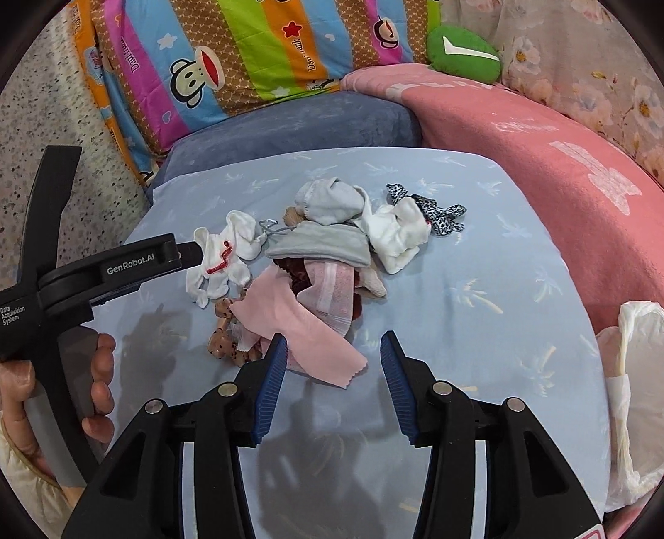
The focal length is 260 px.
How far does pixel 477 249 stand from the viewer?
0.235 meters

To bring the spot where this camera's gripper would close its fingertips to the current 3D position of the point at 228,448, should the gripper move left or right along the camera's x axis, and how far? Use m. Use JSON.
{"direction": "left", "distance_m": 0.029}

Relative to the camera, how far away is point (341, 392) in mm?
169

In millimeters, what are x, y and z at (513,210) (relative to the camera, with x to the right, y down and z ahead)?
(234, -89, 267)

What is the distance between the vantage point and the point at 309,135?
0.559m

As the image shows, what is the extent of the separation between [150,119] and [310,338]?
0.908m

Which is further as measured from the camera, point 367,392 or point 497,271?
point 497,271

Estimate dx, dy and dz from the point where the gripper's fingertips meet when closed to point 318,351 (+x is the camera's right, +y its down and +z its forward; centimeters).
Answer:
(-1.1, 1.2, 3.8)

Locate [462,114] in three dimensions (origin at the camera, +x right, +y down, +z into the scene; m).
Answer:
(0.285, -0.365, 0.431)

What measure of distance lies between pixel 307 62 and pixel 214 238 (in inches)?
32.67

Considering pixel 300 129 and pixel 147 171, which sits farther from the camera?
pixel 147 171

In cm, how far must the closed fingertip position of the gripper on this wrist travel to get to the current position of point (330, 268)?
6.4

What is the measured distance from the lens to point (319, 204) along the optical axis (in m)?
0.250

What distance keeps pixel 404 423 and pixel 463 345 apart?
12.8 cm

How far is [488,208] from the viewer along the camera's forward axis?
0.273 m

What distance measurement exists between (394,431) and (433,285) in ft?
0.420

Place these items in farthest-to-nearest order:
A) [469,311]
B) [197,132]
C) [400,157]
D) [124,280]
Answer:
[197,132] > [400,157] > [469,311] > [124,280]

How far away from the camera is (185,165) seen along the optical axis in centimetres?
50.7

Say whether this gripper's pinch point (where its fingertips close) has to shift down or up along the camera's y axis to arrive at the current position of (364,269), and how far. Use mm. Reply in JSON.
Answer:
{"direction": "up", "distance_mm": 44}

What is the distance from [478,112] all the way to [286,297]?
56.2 centimetres

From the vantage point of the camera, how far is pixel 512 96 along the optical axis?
574 millimetres

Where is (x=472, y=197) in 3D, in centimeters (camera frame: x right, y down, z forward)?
(18.2, -10.8, 29.0)

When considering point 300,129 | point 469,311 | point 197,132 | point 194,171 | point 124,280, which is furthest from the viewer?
point 197,132

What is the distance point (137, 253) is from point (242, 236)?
0.161 m

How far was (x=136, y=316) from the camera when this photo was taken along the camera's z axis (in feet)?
0.782

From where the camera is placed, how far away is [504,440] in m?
0.054
